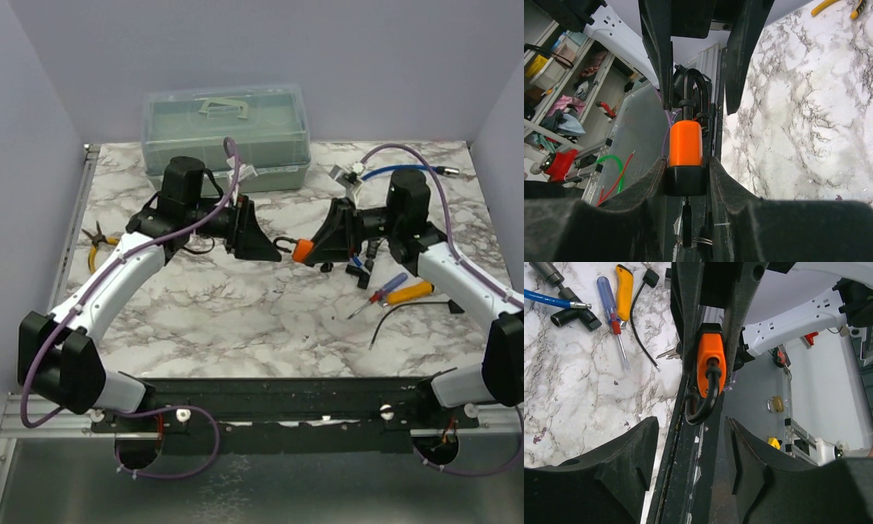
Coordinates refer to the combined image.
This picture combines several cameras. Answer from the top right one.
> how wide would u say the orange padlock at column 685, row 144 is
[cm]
1.8 centimetres.
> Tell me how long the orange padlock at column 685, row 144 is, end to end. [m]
0.026 metres.
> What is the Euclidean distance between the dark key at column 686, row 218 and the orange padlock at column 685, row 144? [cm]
4.1 centimetres.
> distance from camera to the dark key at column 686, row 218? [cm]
11.9 centimetres.
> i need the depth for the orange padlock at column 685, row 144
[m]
0.117 metres.
